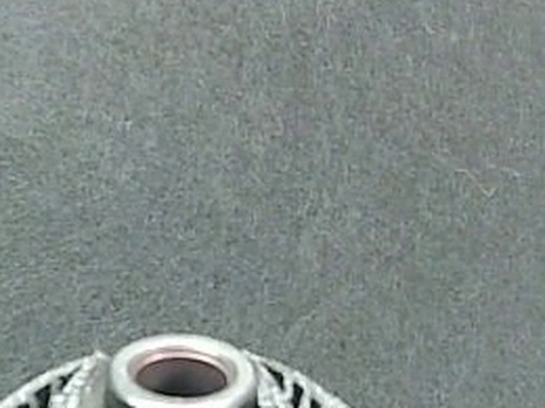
please estimate depth for the surface at 386,335
[A] 24.6 cm
[B] 39.4 cm
Answer:
A
Work out how far the surface at 386,335 is from the surface at 164,149.
[A] 11.0 cm
[B] 16.2 cm
[C] 23.9 cm
[D] 7.5 cm
Answer:
D
does the surface at 164,149 sit further than 20 cm away from the lens
[A] Yes
[B] No
Answer:
A
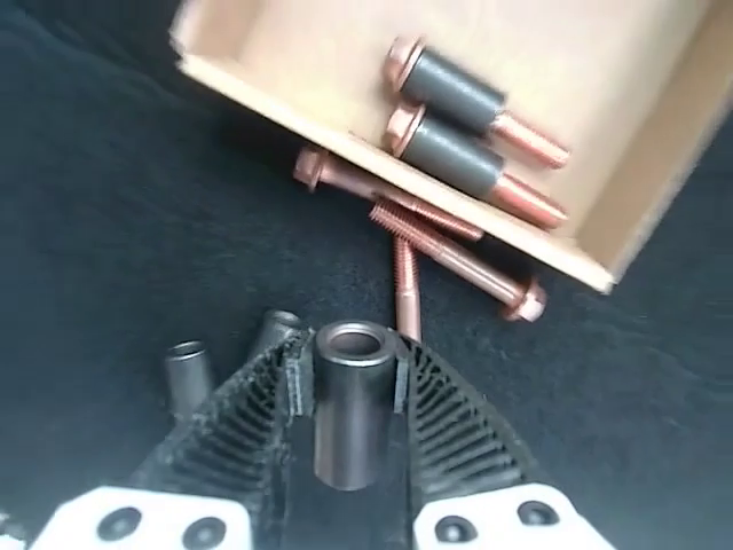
please estimate depth for the surface at 653,159
[A] 36.8 cm
[B] 73.3 cm
[C] 18.4 cm
Answer:
C
Work out how far the surface at 364,463 is from the sleeve at 346,427. (Unit: centimetres)
Answer:
1.2 cm
does the cardboard box at 641,160 sit further than 47 cm away from the lens
[A] Yes
[B] No
Answer:
B
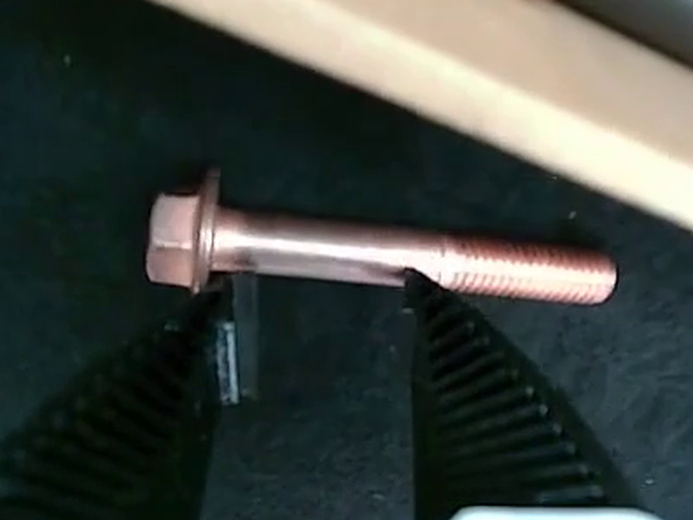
please estimate depth for the copper hex-head bolt at 368,254
[A] 8.9 cm
[B] 20.3 cm
[C] 30.6 cm
[D] 13.5 cm
Answer:
D
Work out how far the copper hex-head bolt at 368,254 is from the surface at 221,314.
[A] 2.8 cm
[B] 1.4 cm
Answer:
A
does the surface at 403,212 sit further than 30 cm away from the lens
[A] Yes
[B] No
Answer:
B
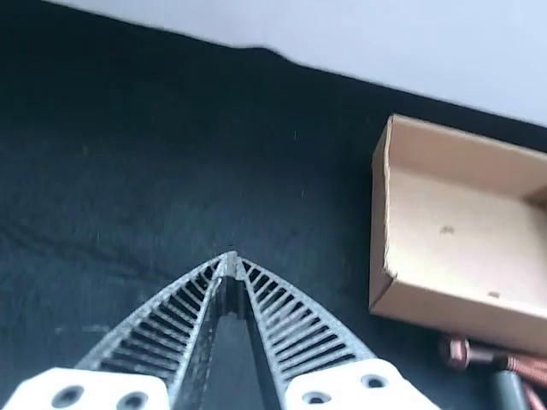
please estimate depth for the surface at 542,357
[A] 14.5 cm
[B] 21.6 cm
[C] 9.7 cm
Answer:
B
Work out how far the surface at 306,365 is from the surface at 305,316. (Unit: centimetres)
Answer:
1.7 cm
does the surface at 306,365 sit further than 20 cm away from the lens
[A] Yes
[B] No
Answer:
B
